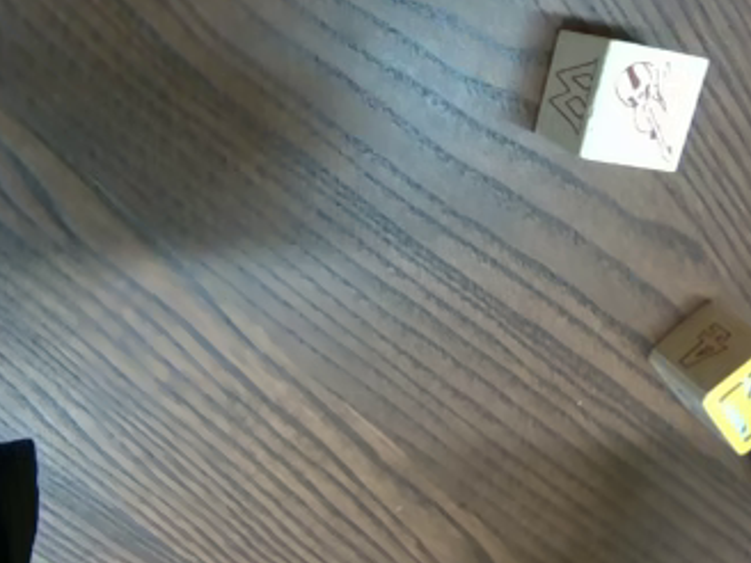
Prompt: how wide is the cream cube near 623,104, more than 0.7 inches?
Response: Yes.

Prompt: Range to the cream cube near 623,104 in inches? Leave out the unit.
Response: 7.5

